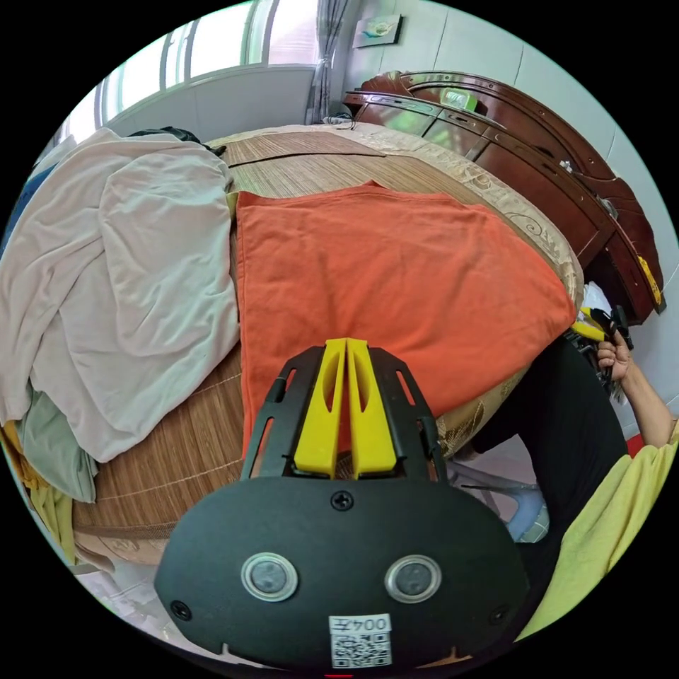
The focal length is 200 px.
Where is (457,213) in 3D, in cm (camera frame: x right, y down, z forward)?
(25.5, -28.7, 33.5)

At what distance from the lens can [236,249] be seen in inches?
8.82

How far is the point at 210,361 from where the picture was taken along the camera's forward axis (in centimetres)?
15.3

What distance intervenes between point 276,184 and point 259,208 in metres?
0.164

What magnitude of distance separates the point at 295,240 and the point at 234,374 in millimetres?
170

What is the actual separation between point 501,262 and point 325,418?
0.402 metres

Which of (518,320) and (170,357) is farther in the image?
(518,320)

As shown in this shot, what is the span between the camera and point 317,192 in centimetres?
32.5

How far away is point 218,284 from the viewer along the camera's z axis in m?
0.180

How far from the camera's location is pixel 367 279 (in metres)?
0.208

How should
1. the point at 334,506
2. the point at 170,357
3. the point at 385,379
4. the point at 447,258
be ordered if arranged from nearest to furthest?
the point at 334,506 → the point at 385,379 → the point at 170,357 → the point at 447,258

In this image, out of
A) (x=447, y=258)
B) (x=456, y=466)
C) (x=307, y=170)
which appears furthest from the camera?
(x=456, y=466)

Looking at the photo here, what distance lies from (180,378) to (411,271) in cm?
27.1

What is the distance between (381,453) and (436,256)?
272 millimetres

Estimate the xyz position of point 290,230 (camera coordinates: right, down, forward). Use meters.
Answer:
(-0.066, -0.151, 0.231)

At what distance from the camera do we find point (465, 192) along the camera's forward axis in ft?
1.581

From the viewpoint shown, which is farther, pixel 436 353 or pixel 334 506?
pixel 436 353

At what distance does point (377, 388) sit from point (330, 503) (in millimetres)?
54

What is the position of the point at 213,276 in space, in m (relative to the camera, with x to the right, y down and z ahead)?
(-0.138, -0.075, 0.184)

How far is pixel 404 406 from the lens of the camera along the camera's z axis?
80 mm

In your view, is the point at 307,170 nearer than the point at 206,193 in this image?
No

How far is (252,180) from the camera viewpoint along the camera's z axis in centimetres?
33.6

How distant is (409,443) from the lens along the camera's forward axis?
6.6 cm
